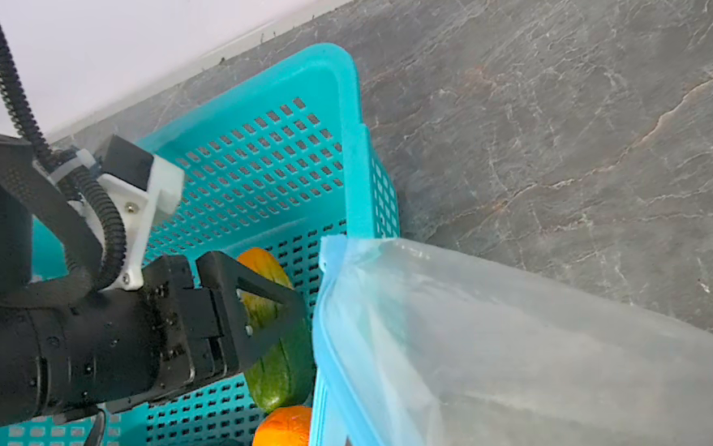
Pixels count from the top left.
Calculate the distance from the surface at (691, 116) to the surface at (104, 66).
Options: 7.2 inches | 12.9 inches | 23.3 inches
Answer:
23.3 inches
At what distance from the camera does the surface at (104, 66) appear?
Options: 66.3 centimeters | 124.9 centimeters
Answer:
66.3 centimeters
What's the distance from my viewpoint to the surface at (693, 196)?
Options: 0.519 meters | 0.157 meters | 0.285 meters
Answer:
0.285 meters
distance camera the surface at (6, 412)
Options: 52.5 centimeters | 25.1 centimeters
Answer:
25.1 centimeters
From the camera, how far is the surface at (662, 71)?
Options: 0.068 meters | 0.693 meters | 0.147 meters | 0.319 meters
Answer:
0.319 meters
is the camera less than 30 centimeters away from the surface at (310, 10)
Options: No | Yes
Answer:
No
